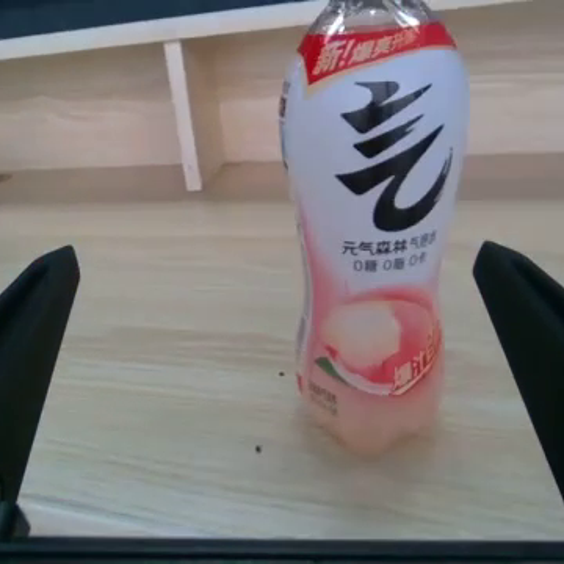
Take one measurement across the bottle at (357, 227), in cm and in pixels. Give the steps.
Actual span ≈ 5.4 cm
Endpoints: (298, 227), (448, 227)
Span in the image = 448 − 298 = 150 px
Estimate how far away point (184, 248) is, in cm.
43.8
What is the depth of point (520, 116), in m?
0.517
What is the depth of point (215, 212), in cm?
50.0
